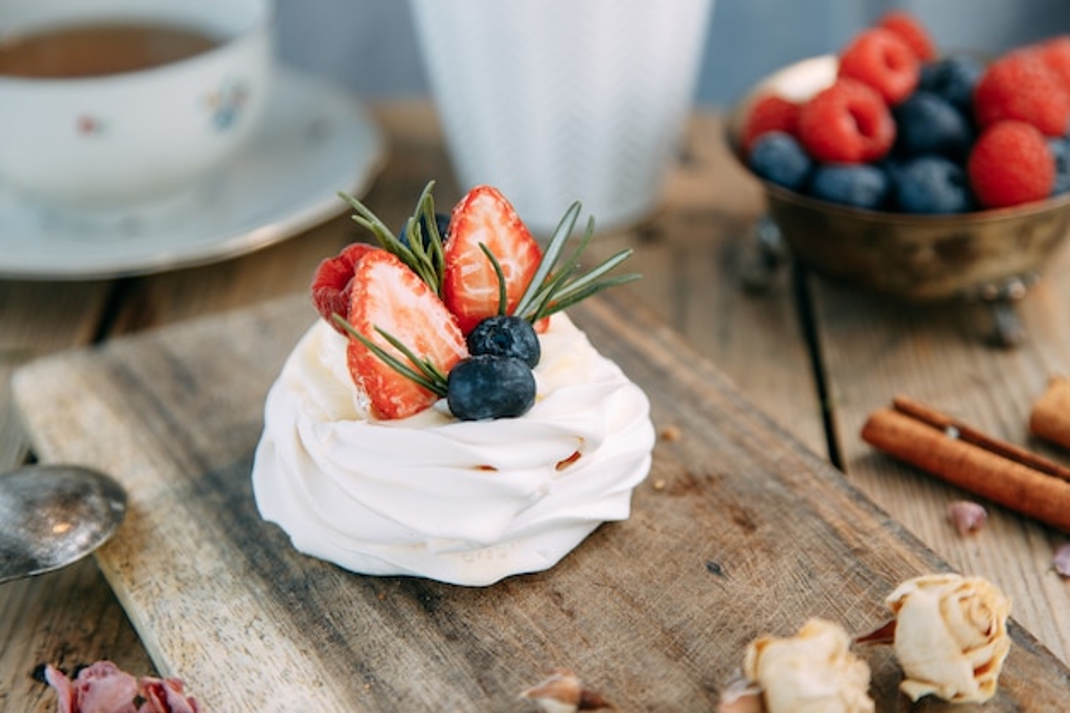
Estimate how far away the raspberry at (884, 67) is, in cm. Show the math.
Edges: (845, 47), (915, 87)
Actual size ≈ 2.4 cm
Apparent size = √((915 − 845)² + (87 − 47)²) = 81 px
Focal length ≈ 1480 px
Distance = focal length × actual size ÷ apparent size = 1480 × 2.4 ÷ 81 = 43.9 cm
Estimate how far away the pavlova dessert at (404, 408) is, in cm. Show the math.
Edges: (431, 181), (434, 581)
Actual size ≈ 8.6 cm
Apparent size = √((434 − 431)² + (581 − 181)²) = 400 px
Distance = focal length × actual size ÷ apparent size = 1480 × 8.6 ÷ 400 = 31.8 cm
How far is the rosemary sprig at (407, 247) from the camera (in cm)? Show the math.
Edges: (339, 192), (442, 294)
Actual size ≈ 3.2 cm
Apparent size = √((442 − 339)² + (294 − 192)²) = 145 px
Distance = focal length × actual size ÷ apparent size = 1480 × 3.2 ÷ 145 = 32.7 cm
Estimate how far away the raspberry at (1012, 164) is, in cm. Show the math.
Edges: (1009, 120), (1009, 207)
Actual size ≈ 2.3 cm
Apparent size = 207 − 120 = 87 px
Distance = focal length × actual size ÷ apparent size = 1480 × 2.3 ÷ 87 = 39.1 cm
